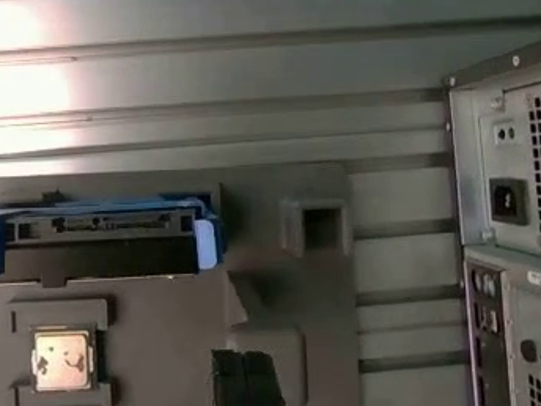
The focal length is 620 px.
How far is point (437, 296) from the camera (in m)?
0.374
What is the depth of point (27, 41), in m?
0.374
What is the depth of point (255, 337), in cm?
35.5
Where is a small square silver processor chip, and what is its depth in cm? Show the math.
Pixel: (60, 351)
Opposite edges: (62, 329), (62, 391)
Size in the image = 391 − 329 = 62 px
Physical size ≈ 3.4 cm
Distance from the camera = focal length × physical size / size in the image = 620 × 3.4 / 62 = 34.0 cm
